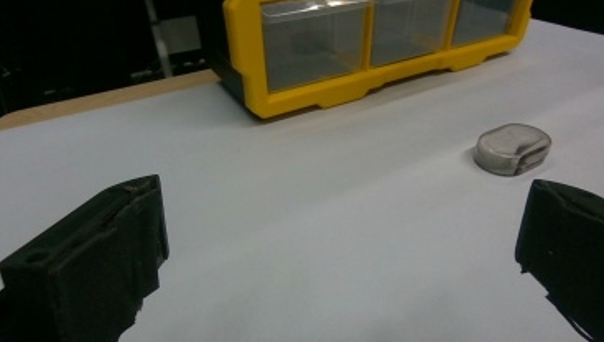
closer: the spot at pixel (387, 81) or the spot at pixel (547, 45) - the spot at pixel (387, 81)
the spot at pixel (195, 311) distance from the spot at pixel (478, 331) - 0.148 m
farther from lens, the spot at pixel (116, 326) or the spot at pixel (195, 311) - the spot at pixel (195, 311)
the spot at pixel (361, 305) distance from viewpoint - 0.191 m
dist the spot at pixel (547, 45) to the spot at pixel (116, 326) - 0.636 m
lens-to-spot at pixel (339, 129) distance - 0.340 m
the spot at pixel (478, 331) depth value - 0.177 m
